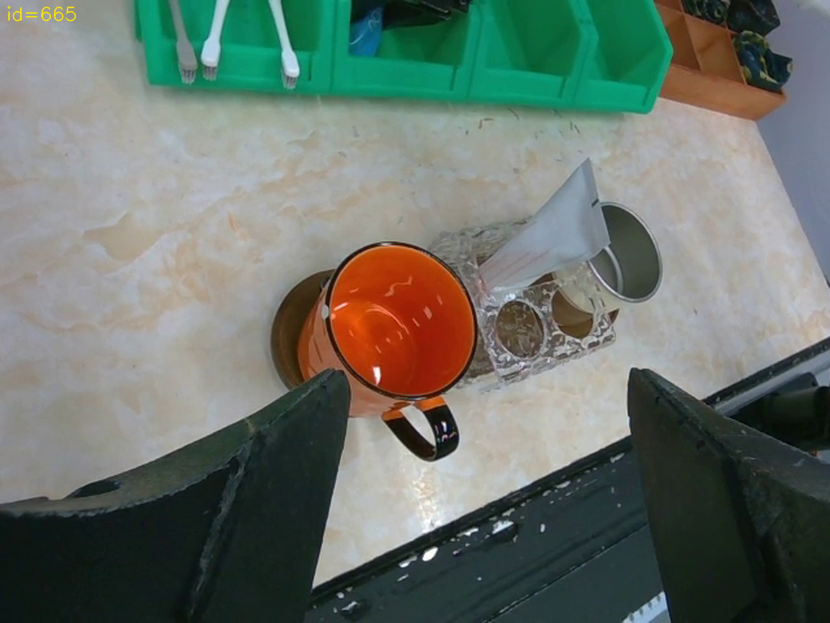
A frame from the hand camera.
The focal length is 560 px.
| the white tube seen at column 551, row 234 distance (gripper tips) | 16 cm |
